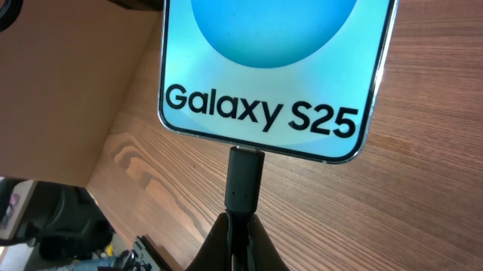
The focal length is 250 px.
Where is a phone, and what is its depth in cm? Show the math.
Location: (272, 62)
Opposite edges: (161, 69), (379, 82)
Apparent size = sqrt((379 - 161)^2 + (82 - 69)^2) = 218 px
Physical size: about 6.9 cm
Distance from the camera = focal length * physical size / apparent size = 250 * 6.9 / 218 = 7.9 cm
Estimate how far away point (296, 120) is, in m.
0.074
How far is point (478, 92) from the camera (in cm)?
27.1
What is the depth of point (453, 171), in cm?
26.4
